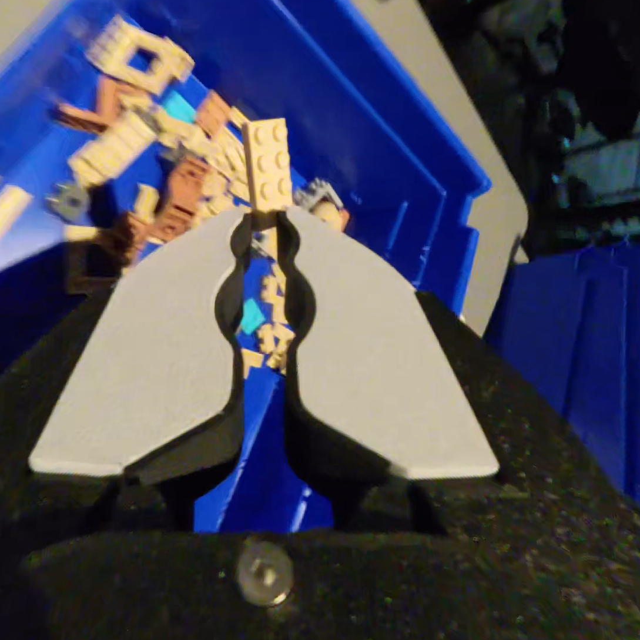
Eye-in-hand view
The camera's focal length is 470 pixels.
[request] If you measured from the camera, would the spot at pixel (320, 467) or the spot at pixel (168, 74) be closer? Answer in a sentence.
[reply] Pretty sure it's the spot at pixel (320, 467).
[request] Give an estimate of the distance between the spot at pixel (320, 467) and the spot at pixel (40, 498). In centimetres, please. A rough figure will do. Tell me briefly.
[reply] 4 centimeters or so.
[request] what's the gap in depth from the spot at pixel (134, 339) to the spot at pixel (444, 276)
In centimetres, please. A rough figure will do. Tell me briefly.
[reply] 18 centimeters farther.
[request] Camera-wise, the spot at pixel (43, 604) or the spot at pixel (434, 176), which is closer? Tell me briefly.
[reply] Should be the spot at pixel (43, 604).
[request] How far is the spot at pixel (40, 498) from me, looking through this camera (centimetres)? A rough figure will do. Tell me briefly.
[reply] About 6 centimeters from the camera.
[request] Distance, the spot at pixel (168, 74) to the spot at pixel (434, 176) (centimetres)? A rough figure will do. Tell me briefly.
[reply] Just about 16 centimeters.
